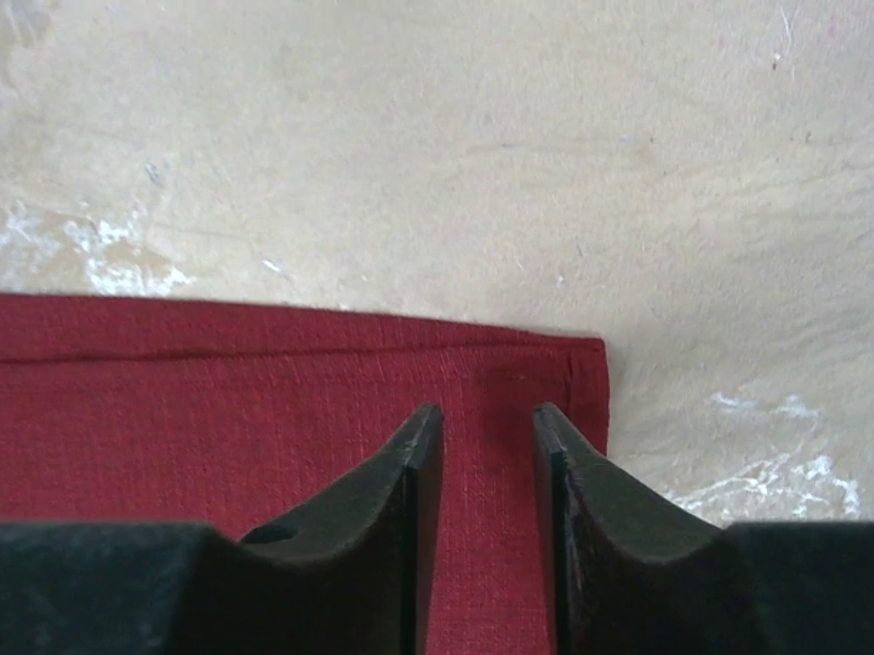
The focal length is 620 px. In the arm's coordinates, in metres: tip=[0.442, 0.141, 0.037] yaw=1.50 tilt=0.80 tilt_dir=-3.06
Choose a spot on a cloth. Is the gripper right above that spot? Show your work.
Cloth: at (74, 407)
Going straight down, the gripper lands at: (501, 397)
Error right in the picture ≈ -0.134 m
Error up in the picture ≈ -0.006 m
Picture right, in the arm's axes = (cos(yaw), sin(yaw)) = (cos(1.50), sin(1.50)) = (0.071, 0.997)
Picture up, in the arm's axes = (-sin(yaw), cos(yaw)) = (-0.997, 0.071)
Move = error right × picture right + error up × picture up = -0.134 × (0.071, 0.997) + (-0.006) × (-0.997, 0.071) = (-0.004, -0.134) m
Target = tip + move = (0.442, 0.141) + (-0.004, -0.134) = (0.438, 0.007) m
Length of the move = √((-0.004)² + (-0.134)²) = 0.134 m
Lined up (within 0.02 m)? 0.134 ≥ 0.02, so no
